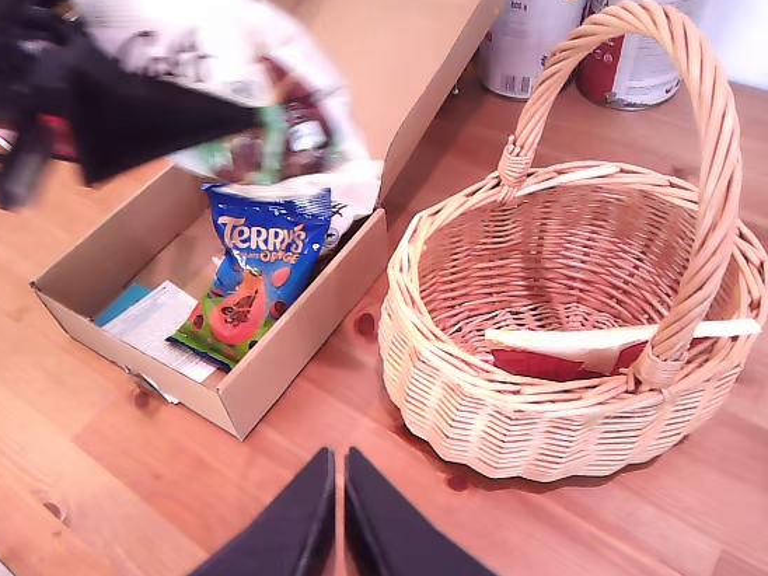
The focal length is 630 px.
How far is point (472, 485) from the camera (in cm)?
42.1
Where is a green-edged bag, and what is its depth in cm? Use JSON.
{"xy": [233, 317], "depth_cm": 49.1}
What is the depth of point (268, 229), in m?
0.490
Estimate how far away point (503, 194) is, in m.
0.413
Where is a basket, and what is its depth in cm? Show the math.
Pixel: (530, 401)
Endpoints: (444, 458), (735, 110)
Span in the image = √((735 − 444)² + (458 − 110)²) = 454 px
Real span ≈ 24.2 cm
Depth = focal length × real span / span in the image = 630 × 24.2 / 454 = 33.6 cm
